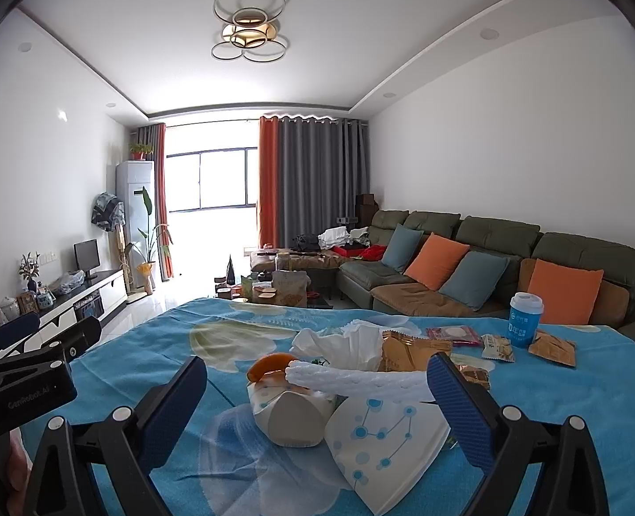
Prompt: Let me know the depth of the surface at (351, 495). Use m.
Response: 0.13 m

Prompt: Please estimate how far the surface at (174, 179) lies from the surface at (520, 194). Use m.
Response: 4.15 m

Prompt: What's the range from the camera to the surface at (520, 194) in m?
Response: 1.43 m

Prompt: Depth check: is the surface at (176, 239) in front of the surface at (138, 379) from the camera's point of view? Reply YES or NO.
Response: NO

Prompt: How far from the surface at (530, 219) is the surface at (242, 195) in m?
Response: 3.56 m

